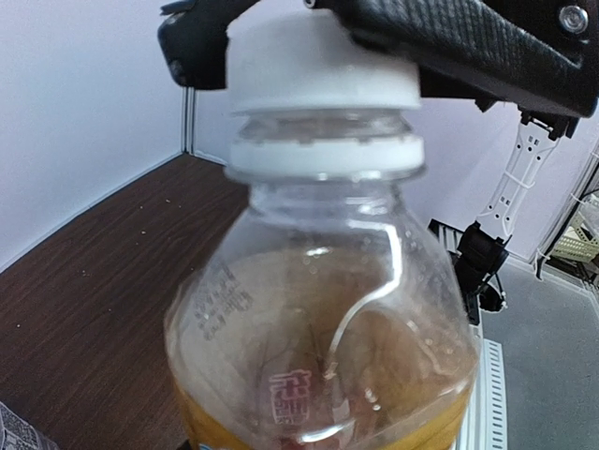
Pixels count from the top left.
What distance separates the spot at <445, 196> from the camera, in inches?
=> 27.8in
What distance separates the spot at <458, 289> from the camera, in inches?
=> 21.2in
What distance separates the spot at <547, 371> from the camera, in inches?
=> 16.4in
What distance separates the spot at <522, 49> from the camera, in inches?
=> 1.3in
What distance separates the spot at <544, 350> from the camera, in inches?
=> 17.9in
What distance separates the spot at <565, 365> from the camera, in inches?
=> 16.9in
